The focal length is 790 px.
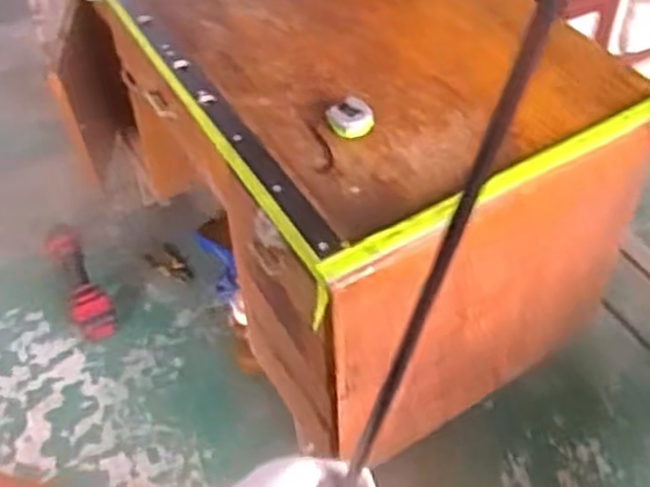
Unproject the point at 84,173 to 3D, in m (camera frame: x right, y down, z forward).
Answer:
(-0.675, -0.207, 2.294)

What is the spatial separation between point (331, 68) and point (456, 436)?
0.858 meters

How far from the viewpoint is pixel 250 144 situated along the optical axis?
3.842ft

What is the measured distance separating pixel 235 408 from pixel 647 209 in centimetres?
122.8

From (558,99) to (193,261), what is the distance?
3.676 feet

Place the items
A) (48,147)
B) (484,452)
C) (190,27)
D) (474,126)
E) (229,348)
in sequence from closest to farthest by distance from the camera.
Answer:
(474,126), (190,27), (484,452), (229,348), (48,147)

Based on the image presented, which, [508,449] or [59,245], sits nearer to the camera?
[508,449]

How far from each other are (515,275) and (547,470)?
1.857 feet

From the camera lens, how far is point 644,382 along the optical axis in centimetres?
178.3

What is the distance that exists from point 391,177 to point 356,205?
6.7 centimetres

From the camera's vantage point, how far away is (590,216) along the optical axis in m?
1.329

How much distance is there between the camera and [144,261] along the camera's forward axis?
206.1cm

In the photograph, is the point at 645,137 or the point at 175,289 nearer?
the point at 645,137

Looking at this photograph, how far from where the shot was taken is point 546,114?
1.184 metres

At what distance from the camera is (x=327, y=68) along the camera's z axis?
1.270 metres

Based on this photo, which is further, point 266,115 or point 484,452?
point 484,452

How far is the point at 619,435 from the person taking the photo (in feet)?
5.594

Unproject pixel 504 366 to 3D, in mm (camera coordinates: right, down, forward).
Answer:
(347, 232, 1526)

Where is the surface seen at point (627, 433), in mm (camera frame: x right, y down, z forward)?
(653, 403, 1707)

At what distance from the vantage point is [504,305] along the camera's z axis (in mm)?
1339

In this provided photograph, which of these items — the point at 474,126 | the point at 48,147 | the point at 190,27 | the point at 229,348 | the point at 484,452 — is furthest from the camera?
the point at 48,147

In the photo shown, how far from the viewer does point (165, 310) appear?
6.489ft

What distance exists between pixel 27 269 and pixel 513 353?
3.819ft
